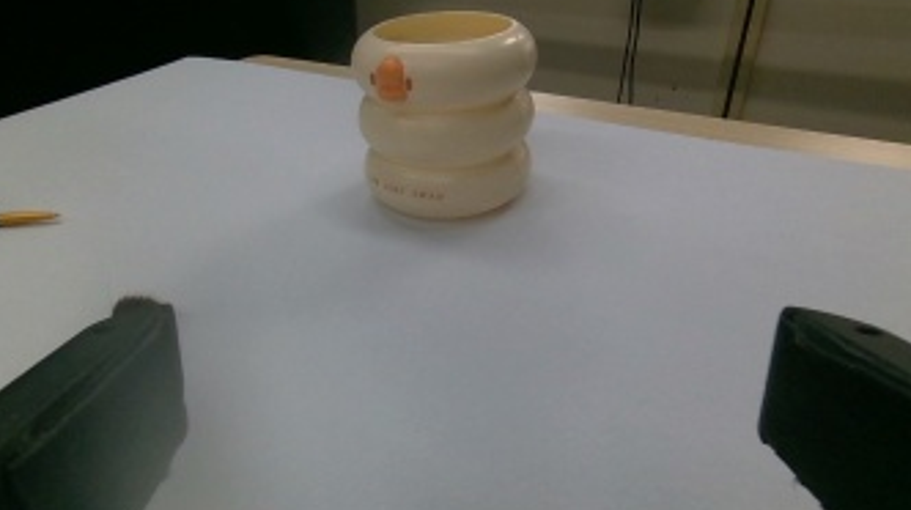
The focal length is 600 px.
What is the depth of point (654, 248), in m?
0.32
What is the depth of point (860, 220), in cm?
32.8
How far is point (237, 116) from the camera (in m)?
0.53
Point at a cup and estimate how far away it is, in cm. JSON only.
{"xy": [445, 113], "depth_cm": 31.4}
